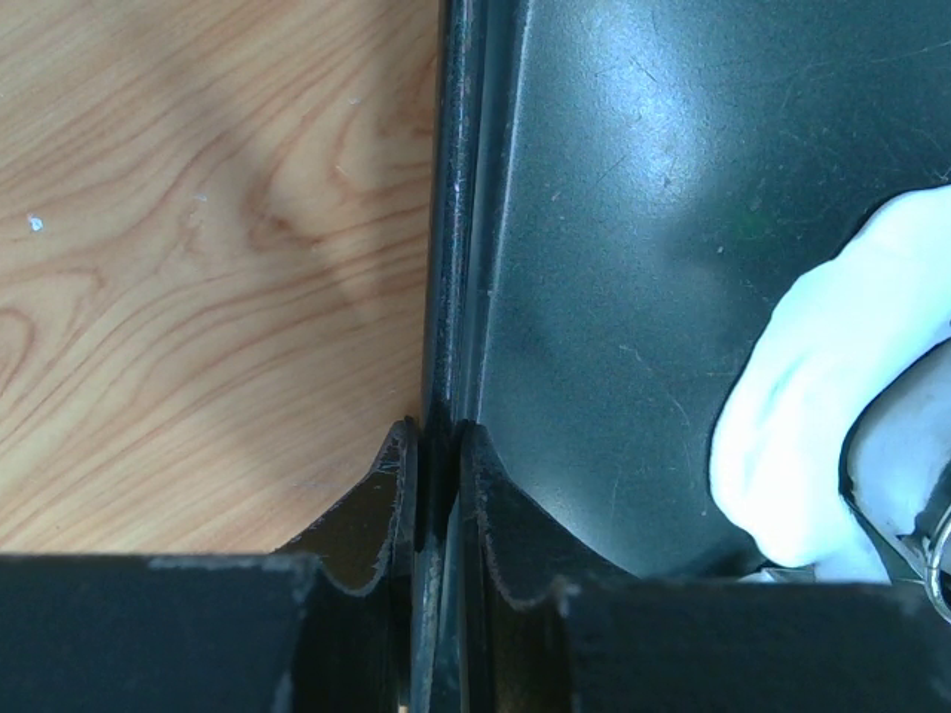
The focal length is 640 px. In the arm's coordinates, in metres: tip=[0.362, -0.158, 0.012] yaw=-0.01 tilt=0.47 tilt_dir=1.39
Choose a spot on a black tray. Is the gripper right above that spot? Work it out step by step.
Black tray: at (687, 141)
Where the gripper would land: (440, 431)
Gap right in the picture ~ 0.048 m
Gap up in the picture ~ 0.065 m
Picture right, in the arm's axes = (cos(yaw), sin(yaw)) = (cos(-0.01), sin(-0.01)) = (1.000, -0.010)
Picture up, in the arm's axes = (-sin(yaw), cos(yaw)) = (0.010, 1.000)
Move = gap right * picture right + gap up * picture up = 0.048 * (1.000, -0.010) + 0.065 * (0.010, 1.000) = (0.049, 0.065) m
New position = tip + move = (0.362, -0.158) + (0.049, 0.065) = (0.411, -0.093) m
Length of the move = sqrt(0.049**2 + 0.065**2) = 0.081 m
Lined up (within 0.02 m)? 0.081 >= 0.02, so no
